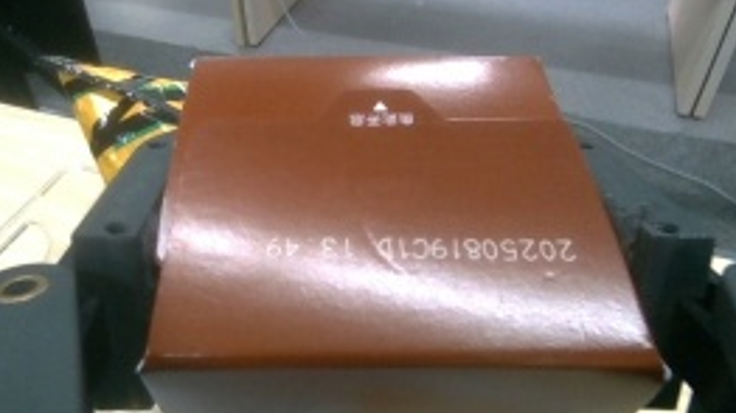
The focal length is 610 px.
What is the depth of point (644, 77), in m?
1.644
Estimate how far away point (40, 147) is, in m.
0.494
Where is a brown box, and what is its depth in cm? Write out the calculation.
Pixel: (386, 214)
Endpoints: (158, 261), (625, 261)
Apparent span = 625 - 158 = 467 px
Physical span: about 5.5 cm
Depth = focal length * physical span / apparent span = 610 * 5.5 / 467 = 7.2 cm
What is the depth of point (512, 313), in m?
0.067
